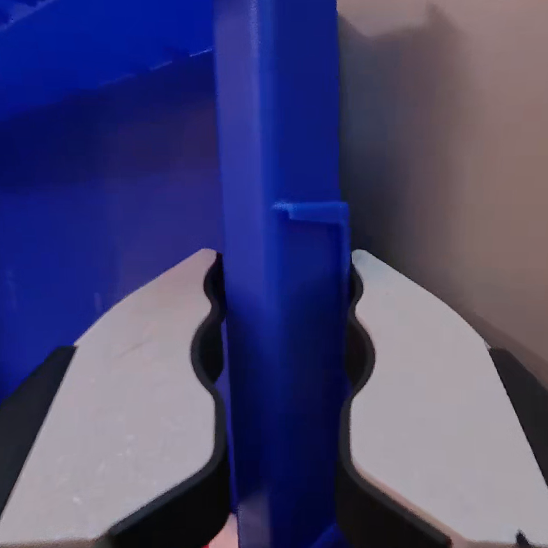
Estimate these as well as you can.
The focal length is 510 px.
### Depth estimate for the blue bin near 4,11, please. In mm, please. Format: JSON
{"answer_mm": 157}

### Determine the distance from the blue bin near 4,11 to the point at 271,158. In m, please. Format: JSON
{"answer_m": 0.112}

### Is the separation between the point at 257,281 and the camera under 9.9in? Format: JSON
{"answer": true}

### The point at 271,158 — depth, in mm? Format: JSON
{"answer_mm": 101}

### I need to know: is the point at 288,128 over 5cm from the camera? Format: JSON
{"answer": true}

